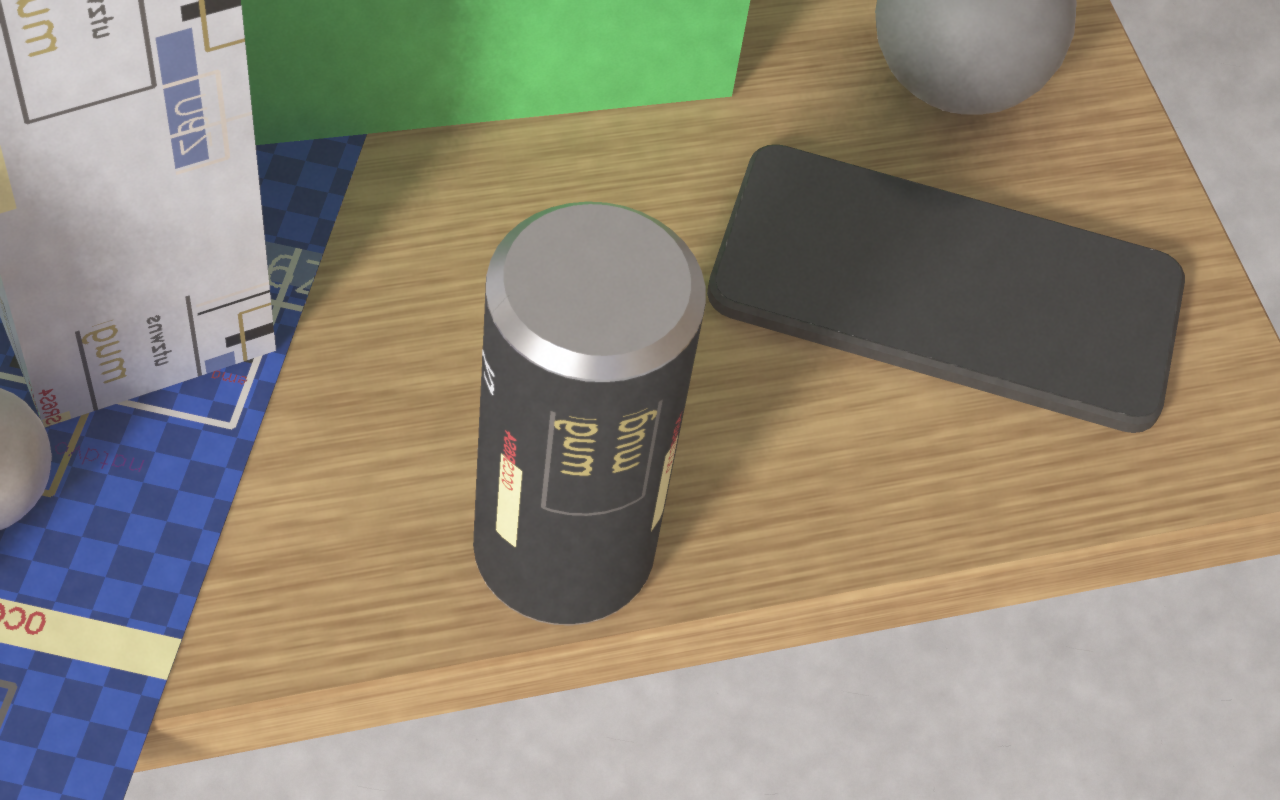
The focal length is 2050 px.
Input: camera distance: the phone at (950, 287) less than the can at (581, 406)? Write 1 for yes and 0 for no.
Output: 0
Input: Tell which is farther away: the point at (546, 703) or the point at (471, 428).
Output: My answer is the point at (546, 703).
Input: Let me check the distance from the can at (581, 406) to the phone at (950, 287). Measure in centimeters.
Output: Approximately 20.7 centimeters.
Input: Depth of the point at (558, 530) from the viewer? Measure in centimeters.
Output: Depth: 53.7 centimeters.
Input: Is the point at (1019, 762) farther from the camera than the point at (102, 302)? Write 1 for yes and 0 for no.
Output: 1
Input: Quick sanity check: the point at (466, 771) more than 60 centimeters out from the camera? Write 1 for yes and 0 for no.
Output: 1
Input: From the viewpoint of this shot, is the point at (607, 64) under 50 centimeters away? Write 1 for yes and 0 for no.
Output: 0
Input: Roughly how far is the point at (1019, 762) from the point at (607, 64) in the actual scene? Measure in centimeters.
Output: I get 98.4 centimeters.
